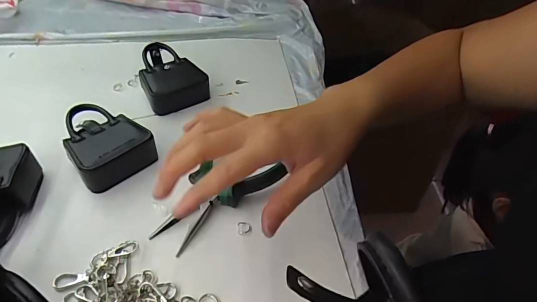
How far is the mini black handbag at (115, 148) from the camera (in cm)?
38.7
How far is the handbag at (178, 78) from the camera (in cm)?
47.6
